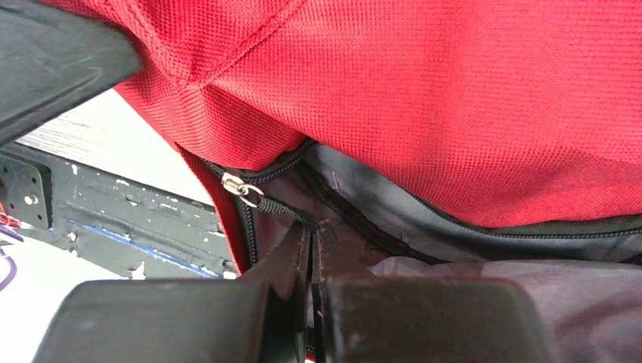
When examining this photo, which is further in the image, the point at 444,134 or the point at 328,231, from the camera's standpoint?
the point at 328,231

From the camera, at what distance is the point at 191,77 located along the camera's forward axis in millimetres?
90

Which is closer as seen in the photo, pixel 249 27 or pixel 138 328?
pixel 138 328

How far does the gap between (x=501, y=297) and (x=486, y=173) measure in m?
0.076

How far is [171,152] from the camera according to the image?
10.15 inches

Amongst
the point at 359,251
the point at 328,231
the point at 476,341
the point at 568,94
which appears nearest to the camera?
the point at 476,341

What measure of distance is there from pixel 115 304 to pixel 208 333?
0.41 inches

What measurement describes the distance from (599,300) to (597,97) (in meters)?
0.090

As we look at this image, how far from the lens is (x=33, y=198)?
32.1cm

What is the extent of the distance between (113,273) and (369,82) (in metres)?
0.337

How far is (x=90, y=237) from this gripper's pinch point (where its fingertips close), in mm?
279

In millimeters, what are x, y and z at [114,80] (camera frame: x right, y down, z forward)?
(-59, -31, 95)

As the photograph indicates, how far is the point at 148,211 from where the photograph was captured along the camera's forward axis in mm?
285

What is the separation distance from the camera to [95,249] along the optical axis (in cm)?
32.0

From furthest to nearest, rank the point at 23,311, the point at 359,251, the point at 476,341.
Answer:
the point at 23,311
the point at 359,251
the point at 476,341

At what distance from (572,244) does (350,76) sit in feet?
0.439

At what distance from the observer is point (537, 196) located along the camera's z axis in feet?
0.355

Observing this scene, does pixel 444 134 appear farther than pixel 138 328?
Yes

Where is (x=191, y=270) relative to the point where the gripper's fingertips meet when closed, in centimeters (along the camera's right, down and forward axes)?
(-10.6, 5.6, 13.6)

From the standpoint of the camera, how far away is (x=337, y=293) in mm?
36

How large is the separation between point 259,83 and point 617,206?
11.8 cm

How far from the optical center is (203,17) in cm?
8.5

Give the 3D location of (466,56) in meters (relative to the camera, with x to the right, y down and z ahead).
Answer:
(0.038, -0.033, 0.083)

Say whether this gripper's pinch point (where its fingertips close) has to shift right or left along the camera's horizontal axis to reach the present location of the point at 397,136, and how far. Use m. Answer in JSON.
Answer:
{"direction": "right", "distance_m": 0.027}

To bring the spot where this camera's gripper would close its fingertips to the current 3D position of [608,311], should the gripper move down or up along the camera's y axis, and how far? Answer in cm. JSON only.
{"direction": "down", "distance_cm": 3.0}

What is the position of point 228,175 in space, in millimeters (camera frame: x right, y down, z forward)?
(-33, -4, 123)

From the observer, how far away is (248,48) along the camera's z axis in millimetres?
89
